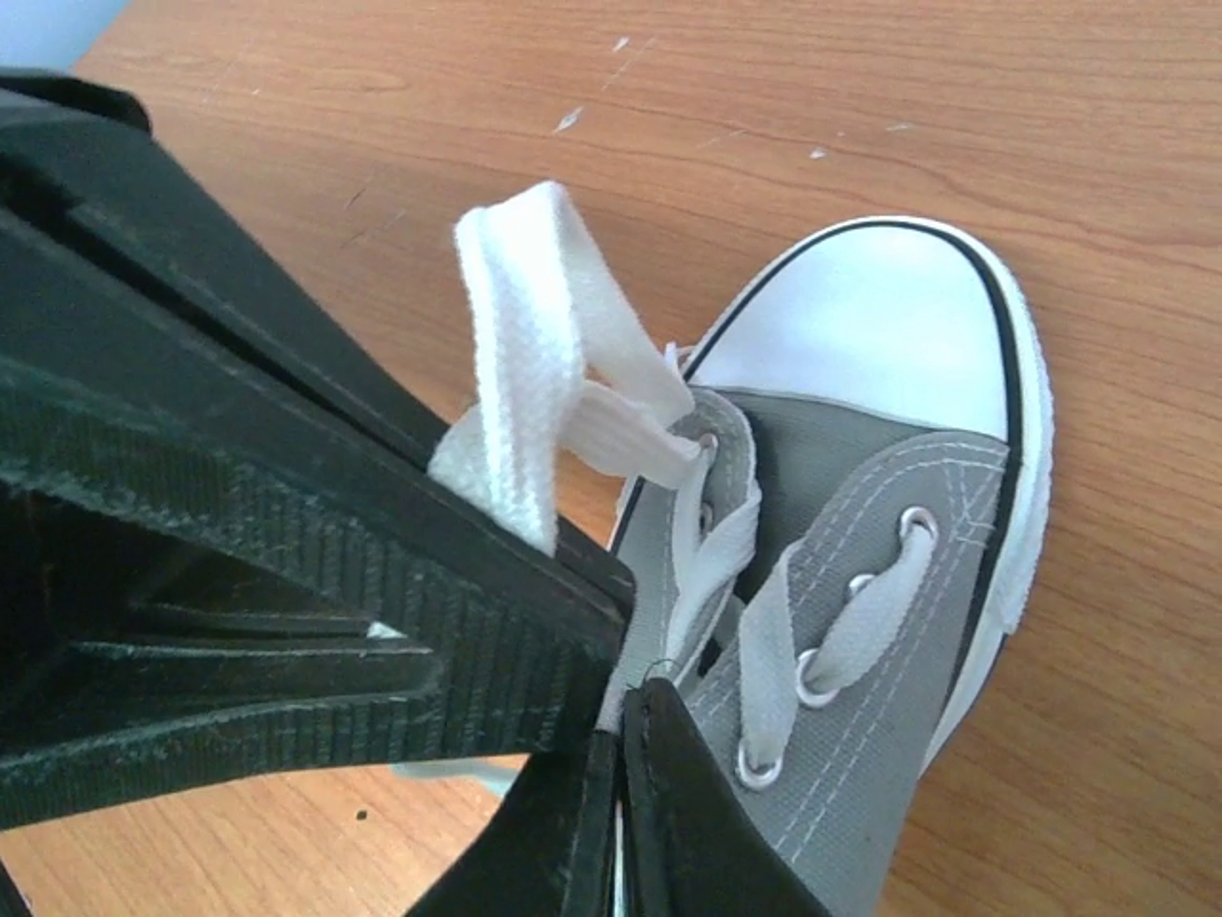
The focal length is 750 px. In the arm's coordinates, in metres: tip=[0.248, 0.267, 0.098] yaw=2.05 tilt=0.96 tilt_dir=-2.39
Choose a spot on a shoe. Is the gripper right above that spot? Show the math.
Shoe: pixel (829, 533)
Where the gripper would land: (620, 722)
Offset right in the picture ≈ 0.026 m
Offset up in the picture ≈ 0.034 m
Picture right, in the arm's axes = (cos(yaw), sin(yaw)) = (cos(2.05), sin(2.05)) = (-0.461, 0.887)
Picture up, in the arm's axes = (-sin(yaw), cos(yaw)) = (-0.887, -0.461)
Move = offset right × picture right + offset up × picture up = 0.026 × (-0.461, 0.887) + 0.034 × (-0.887, -0.461) = (-0.042, 0.007) m
Goal = tip + move = (0.248, 0.267) + (-0.042, 0.007) = (0.206, 0.274) m
Distance to move = √((-0.042)² + 0.007²) = 0.043 m
Lined up (within 0.02 m)? 0.043 ≥ 0.02, so no
